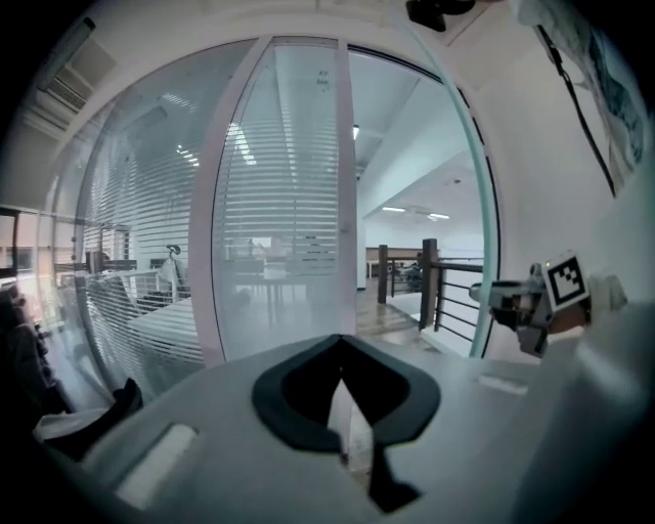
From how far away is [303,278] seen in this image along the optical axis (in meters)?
0.418

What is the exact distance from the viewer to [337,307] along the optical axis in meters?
0.433

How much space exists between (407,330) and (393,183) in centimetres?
223.0

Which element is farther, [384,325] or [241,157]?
[384,325]

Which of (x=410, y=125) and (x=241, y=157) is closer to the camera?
(x=241, y=157)

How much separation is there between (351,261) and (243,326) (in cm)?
36.6

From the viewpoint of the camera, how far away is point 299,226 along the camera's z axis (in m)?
0.412

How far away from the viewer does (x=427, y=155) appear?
1.524 metres

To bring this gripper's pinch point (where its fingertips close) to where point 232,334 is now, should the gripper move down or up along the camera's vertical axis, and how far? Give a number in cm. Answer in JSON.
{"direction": "down", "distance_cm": 17.4}

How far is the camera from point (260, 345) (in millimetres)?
397

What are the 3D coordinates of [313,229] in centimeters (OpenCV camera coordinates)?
(-4.7, -7.3, 41.9)

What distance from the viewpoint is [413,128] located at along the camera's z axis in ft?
5.409

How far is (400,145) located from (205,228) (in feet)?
9.118

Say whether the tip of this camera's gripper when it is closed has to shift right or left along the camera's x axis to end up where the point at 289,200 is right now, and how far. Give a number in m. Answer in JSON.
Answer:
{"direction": "left", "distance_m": 0.122}

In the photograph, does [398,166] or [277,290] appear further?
[398,166]

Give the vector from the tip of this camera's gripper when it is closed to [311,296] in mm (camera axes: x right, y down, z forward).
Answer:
(-61, 59, 312)

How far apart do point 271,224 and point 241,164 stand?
20.7 centimetres

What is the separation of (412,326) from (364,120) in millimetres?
3321

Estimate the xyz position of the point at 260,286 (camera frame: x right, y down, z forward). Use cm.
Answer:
(-19.1, 8.1, 39.6)

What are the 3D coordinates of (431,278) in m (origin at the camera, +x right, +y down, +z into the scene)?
(1.164, 0.262, 1.595)

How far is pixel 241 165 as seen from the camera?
0.369m

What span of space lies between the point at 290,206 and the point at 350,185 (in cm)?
18.6

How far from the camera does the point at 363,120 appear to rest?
2.125 meters

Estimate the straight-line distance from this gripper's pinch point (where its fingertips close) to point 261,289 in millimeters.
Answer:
350

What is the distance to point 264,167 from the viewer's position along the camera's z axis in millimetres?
385
